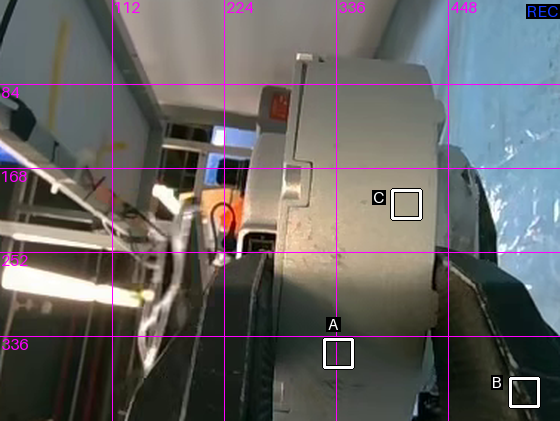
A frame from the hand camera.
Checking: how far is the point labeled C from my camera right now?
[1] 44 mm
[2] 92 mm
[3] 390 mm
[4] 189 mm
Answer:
[2] 92 mm
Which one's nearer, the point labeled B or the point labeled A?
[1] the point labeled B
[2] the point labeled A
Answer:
[1] the point labeled B
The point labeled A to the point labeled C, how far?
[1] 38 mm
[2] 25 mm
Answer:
[2] 25 mm
